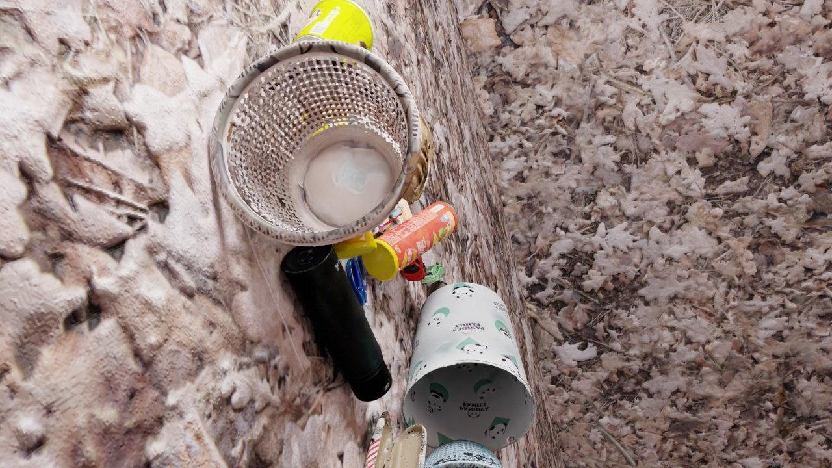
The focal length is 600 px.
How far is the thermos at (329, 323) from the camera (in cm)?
80.2
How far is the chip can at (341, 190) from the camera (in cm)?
85.0
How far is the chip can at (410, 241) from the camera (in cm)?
105.5
